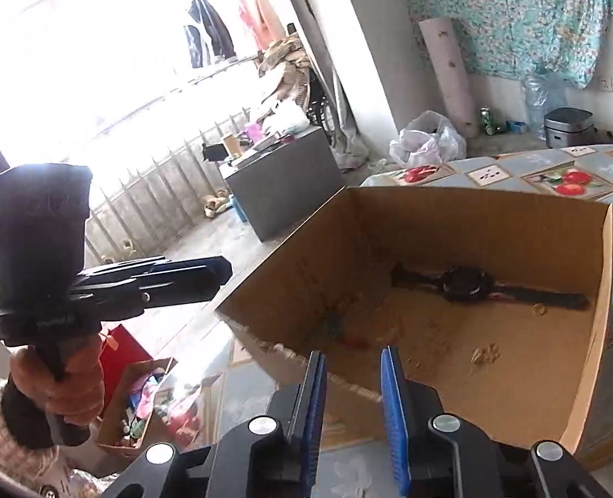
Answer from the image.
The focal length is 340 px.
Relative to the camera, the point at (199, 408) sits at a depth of 14.2 inches.
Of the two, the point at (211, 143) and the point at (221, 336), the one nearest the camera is the point at (221, 336).
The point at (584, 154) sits 17.5 inches from the camera.
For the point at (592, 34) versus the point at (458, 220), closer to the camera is the point at (458, 220).
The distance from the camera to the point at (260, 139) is 69.0 inches.
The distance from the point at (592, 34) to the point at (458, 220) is 73.0 inches.
